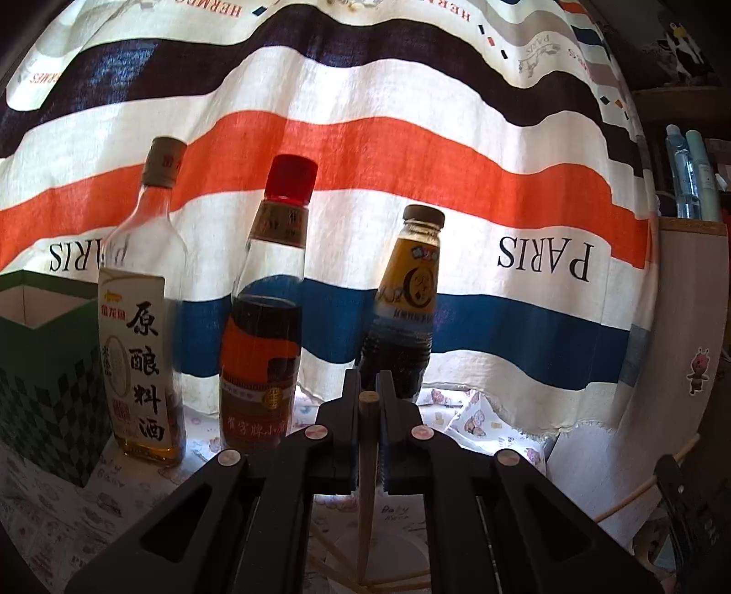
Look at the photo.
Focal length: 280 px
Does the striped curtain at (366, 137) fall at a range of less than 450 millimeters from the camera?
Yep

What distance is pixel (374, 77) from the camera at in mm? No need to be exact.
182

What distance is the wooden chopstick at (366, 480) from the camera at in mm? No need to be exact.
105

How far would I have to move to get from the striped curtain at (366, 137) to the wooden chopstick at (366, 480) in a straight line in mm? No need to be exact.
227

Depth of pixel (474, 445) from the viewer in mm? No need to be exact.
302

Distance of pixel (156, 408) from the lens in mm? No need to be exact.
155

